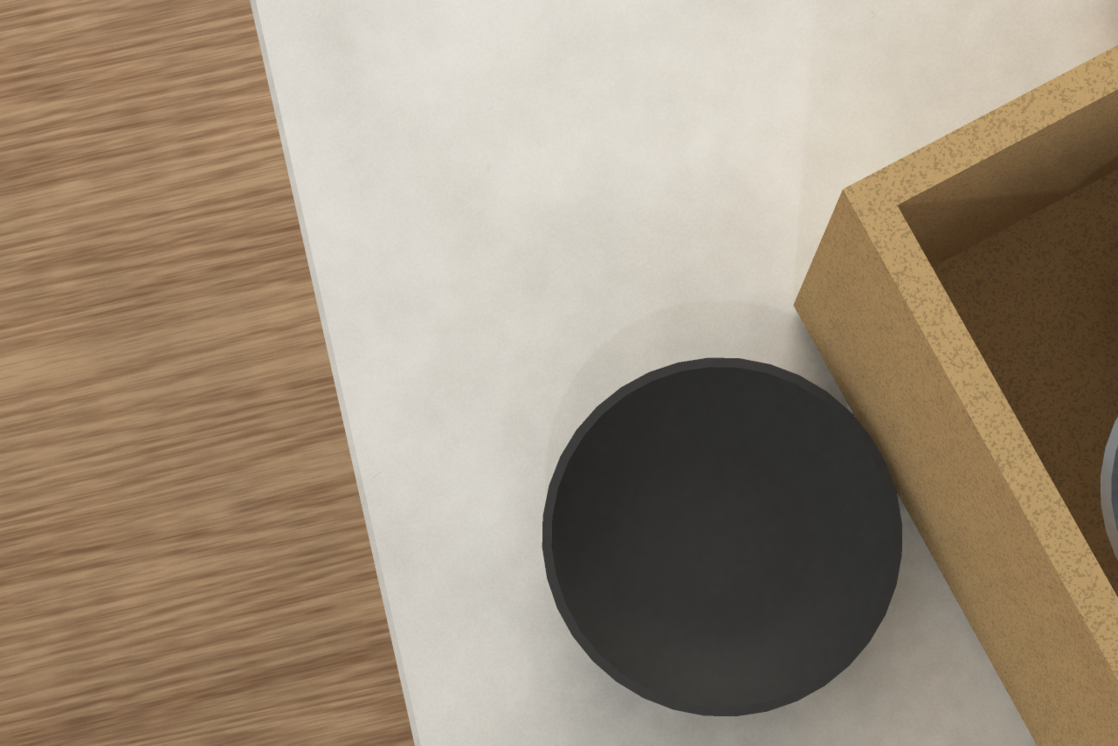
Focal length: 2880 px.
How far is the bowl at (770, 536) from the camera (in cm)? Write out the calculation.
Physical size ≈ 11.2 cm
Edge pixels: (542, 536), (901, 536)
Size in pixels = 901 − 542 = 359 px
Depth = focal length × physical size ÷ size in pixels = 2880 × 11.2 ÷ 359 = 89.8 cm
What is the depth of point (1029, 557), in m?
0.774
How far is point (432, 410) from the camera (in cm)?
92.9
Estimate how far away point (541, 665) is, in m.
0.916
